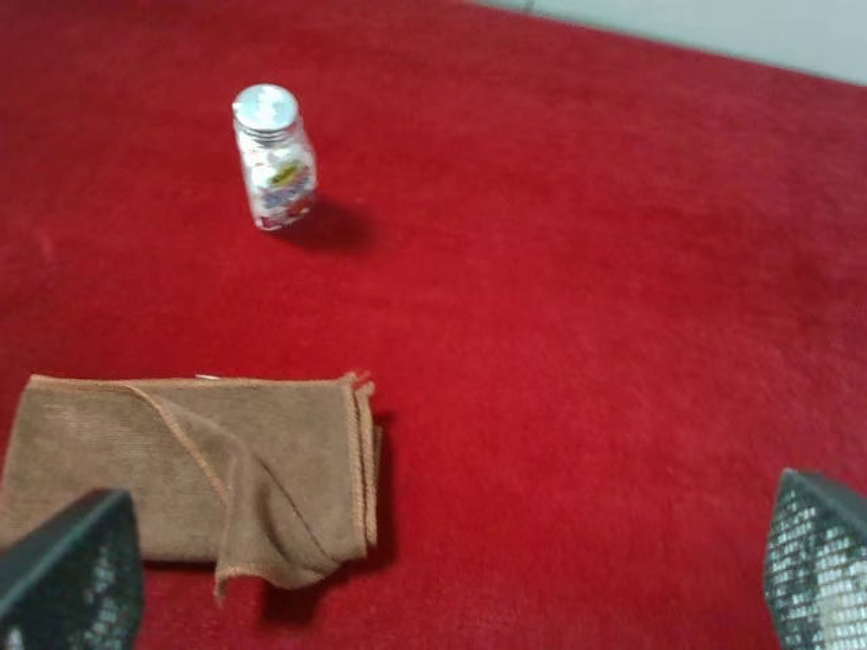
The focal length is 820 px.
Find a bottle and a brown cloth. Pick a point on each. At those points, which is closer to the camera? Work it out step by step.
Bottle: at (278, 161), depth: about 44.4 cm
Brown cloth: at (248, 474), depth: about 38.5 cm
Compare the depths: 38.5 < 44.4
Closer to the camera: brown cloth
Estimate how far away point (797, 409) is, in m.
0.48
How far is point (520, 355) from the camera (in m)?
0.47
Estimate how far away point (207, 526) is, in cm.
39.1
